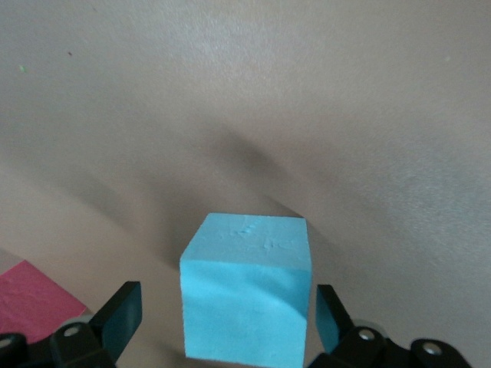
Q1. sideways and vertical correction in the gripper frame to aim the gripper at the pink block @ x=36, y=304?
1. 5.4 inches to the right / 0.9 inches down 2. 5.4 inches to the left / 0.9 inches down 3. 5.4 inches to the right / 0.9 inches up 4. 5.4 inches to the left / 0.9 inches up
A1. 2

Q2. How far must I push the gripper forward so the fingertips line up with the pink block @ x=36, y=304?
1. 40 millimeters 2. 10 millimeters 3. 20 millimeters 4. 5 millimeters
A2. 1

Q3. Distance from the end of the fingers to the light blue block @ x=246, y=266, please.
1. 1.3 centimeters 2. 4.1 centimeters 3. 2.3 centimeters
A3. 2

